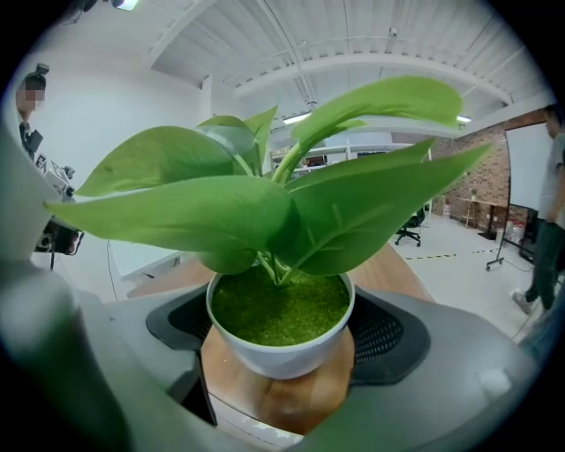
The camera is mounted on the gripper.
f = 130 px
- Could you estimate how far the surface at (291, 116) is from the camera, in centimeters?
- 239.7 centimeters
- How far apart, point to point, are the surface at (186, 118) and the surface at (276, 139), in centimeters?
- 276.6 centimeters
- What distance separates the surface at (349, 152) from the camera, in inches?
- 99.2 inches
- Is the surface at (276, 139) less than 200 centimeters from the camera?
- No
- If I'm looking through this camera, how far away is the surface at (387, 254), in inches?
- 12.4 inches
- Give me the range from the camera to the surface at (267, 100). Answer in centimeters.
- 222.2 centimeters
